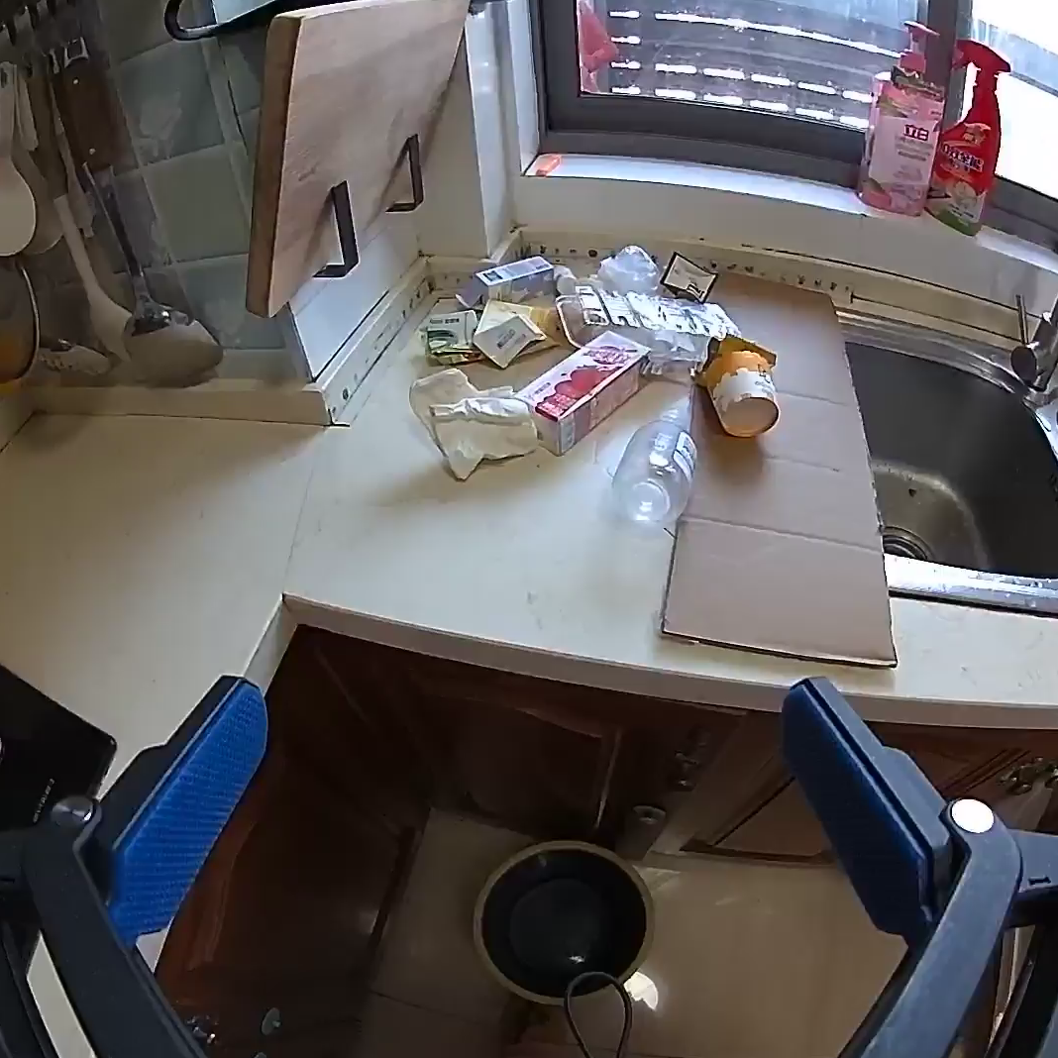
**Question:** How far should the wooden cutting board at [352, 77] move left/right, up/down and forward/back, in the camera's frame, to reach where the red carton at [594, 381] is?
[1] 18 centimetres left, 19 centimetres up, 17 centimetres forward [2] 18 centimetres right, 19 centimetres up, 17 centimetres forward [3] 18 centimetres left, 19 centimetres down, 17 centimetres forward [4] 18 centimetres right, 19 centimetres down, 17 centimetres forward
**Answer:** [4]

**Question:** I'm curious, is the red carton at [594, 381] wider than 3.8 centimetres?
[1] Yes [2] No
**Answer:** [1]

